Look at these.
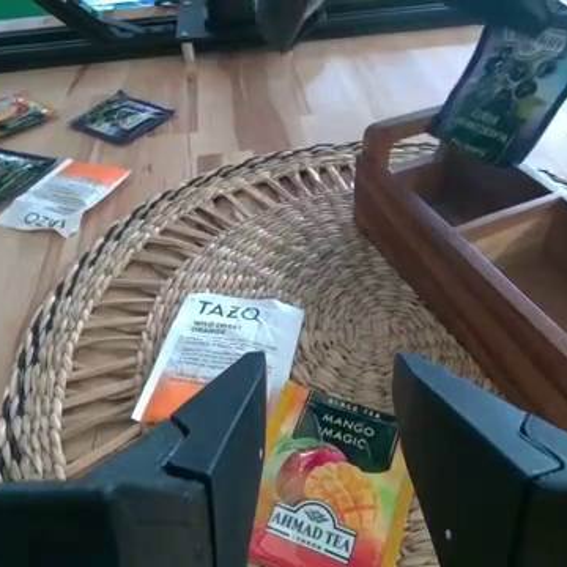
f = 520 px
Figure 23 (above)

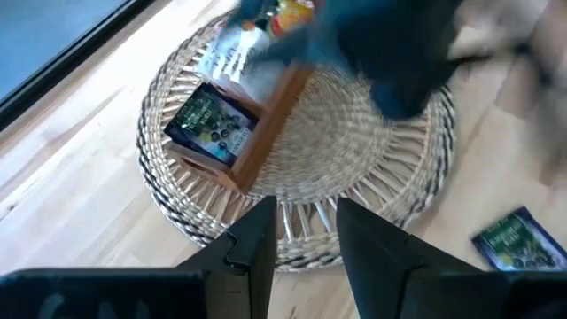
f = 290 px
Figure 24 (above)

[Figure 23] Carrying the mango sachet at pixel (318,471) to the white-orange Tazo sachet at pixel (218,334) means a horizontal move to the left in the frame.
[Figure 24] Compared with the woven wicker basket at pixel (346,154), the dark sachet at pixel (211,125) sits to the left in the photo.
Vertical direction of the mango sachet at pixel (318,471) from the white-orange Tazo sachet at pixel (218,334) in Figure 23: down
